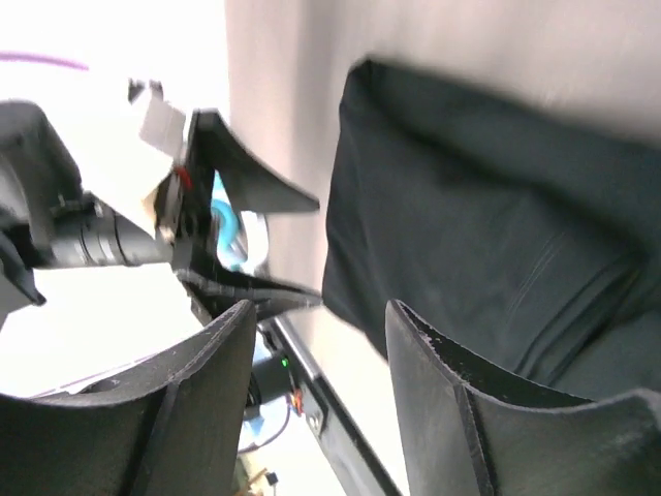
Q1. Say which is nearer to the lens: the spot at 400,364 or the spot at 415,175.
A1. spot at 400,364

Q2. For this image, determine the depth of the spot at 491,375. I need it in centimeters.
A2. 8.1

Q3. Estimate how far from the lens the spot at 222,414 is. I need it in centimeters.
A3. 9.9

